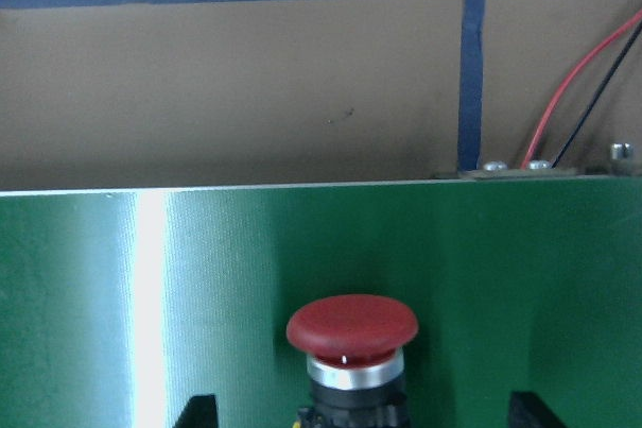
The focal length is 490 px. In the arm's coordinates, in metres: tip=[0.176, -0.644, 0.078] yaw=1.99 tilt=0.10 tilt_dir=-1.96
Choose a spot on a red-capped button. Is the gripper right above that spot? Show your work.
Red-capped button: pixel (356, 329)
Spot straight below the gripper: (360, 406)
Gap right in the image ≈ 0.000 m
Gap up in the image ≈ 0.027 m
Image right, in the arm's axes = (cos(yaw), sin(yaw)) = (cos(1.99), sin(1.99)) = (-0.407, 0.913)
Image up, in the arm's axes = (-sin(yaw), cos(yaw)) = (-0.913, -0.407)
Move = gap right * image right + gap up * image up = 0.000 * (-0.407, 0.913) + 0.027 * (-0.913, -0.407) = (-0.025, -0.011) m
Target = tip + move = (0.176, -0.644) + (-0.025, -0.011) = (0.151, -0.655) m
Length of the move = sqrt((-0.025)^2 + (-0.011)^2) = 0.027 m
Lined up (within 0.02 m)? 0.027 >= 0.02, so no
